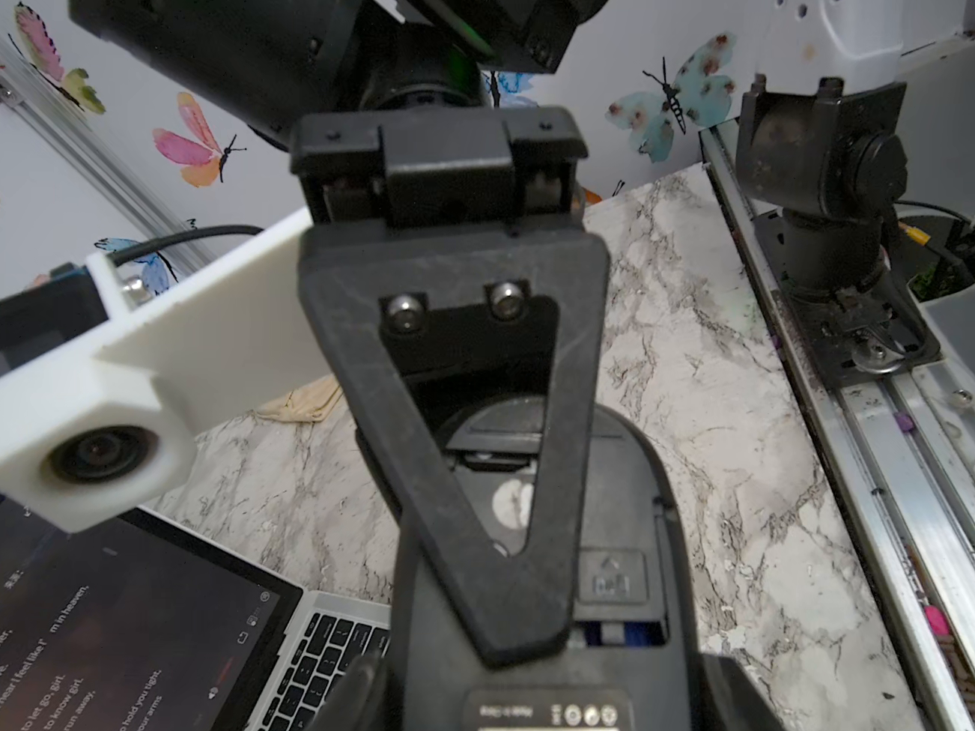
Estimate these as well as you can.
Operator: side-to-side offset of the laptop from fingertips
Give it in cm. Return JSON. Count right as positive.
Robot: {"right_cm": -27.8}
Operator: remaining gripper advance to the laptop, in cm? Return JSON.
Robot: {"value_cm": 13.2}
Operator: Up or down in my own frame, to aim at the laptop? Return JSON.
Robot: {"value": "down"}
